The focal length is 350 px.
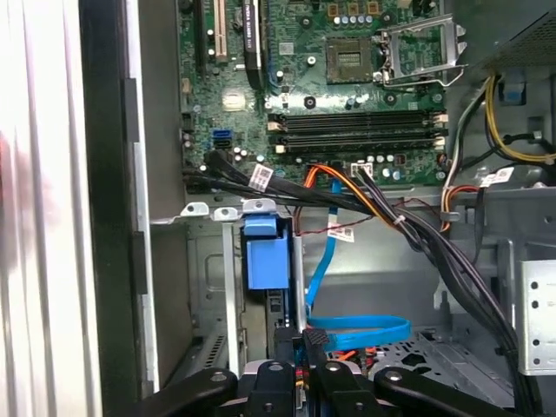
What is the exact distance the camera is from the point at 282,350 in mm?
140

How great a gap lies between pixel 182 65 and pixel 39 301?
0.899ft

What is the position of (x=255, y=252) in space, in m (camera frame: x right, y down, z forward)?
(-0.011, 0.021, 0.182)

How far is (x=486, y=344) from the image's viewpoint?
275mm

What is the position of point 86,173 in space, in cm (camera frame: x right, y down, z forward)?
(-9.2, -1.9, 16.6)

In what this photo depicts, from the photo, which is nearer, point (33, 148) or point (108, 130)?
point (108, 130)

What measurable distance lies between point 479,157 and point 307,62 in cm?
18.6

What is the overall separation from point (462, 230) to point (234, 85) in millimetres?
236

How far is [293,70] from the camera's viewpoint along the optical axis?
0.319 meters

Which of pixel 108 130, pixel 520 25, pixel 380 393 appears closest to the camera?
pixel 380 393

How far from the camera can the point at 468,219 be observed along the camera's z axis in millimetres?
275

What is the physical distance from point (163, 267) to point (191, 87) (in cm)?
17.0

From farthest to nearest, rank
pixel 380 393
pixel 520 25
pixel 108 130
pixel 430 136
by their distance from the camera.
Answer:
pixel 430 136
pixel 520 25
pixel 108 130
pixel 380 393

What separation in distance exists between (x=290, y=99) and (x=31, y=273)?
0.310m

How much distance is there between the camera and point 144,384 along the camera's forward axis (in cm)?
17.3

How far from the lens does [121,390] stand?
167mm

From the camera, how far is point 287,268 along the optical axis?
18.4cm

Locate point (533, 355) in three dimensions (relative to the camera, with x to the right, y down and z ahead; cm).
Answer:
(13.5, 7.5, 17.8)

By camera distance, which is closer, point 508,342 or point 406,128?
point 508,342

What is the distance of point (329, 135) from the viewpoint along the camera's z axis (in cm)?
31.2

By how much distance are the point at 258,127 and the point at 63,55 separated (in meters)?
0.210

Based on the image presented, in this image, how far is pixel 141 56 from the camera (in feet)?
0.567
